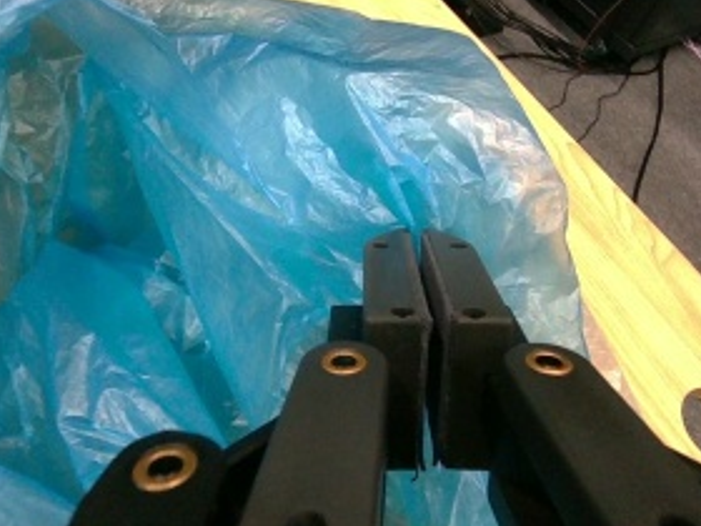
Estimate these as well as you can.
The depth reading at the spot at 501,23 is 1.5 meters.
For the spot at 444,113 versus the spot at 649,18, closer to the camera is the spot at 444,113.
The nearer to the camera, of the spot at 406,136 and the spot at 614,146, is the spot at 406,136.
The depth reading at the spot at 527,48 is 1.5 meters.
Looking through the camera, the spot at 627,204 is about 0.4 meters away.
